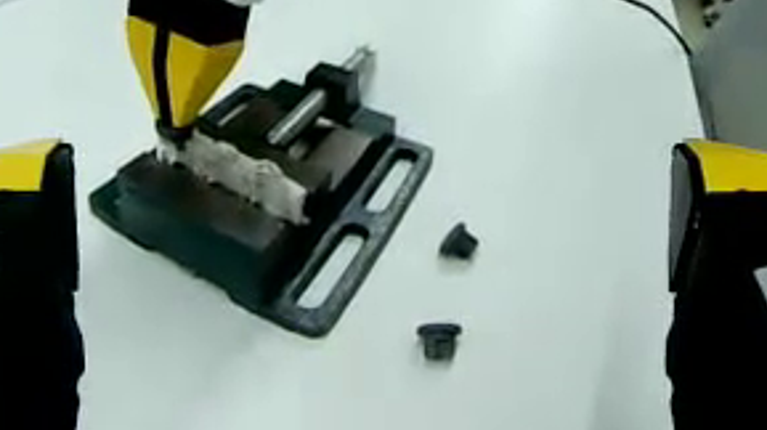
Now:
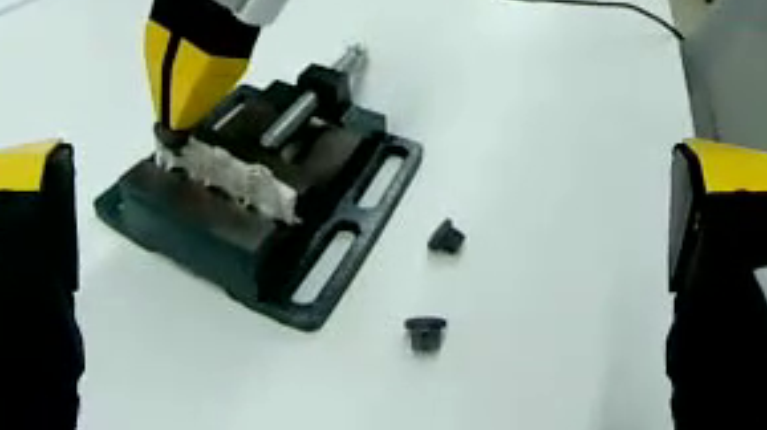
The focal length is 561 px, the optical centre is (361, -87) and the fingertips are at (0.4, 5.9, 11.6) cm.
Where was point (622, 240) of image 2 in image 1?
[627, 246]
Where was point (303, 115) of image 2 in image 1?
[311, 114]
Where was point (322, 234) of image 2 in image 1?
[330, 236]
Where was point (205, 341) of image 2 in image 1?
[208, 342]
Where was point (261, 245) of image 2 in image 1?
[267, 245]
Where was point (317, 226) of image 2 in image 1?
[324, 228]
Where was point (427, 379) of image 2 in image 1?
[437, 385]
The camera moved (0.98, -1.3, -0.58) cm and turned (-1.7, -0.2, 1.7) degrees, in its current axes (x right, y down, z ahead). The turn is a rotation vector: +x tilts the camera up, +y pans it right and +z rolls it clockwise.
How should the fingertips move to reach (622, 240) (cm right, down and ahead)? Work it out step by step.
Same point in image 1: (627, 246)
Lens distortion: too large to triangulate
Estimated depth ≈ 25.3 cm
Right of the camera ≈ 14.8 cm
Down from the camera ≈ 18.5 cm
Offset = (right, down, depth) − fingertips = (14.8, 18.5, 25.3) − (0.4, 5.9, 11.6) = (14.4, 12.6, 13.7) cm
Between the fingers? no
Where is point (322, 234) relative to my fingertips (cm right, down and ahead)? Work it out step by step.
Same point in image 1: (330, 236)
Lens distortion: too large to triangulate
Estimated depth ≈ 25.3 cm
Right of the camera ≈ -2.0 cm
Down from the camera ≈ 16.5 cm
Offset = (right, down, depth) − fingertips = (-2.0, 16.5, 25.3) − (0.4, 5.9, 11.6) = (-2.4, 10.6, 13.7) cm
Between the fingers? no
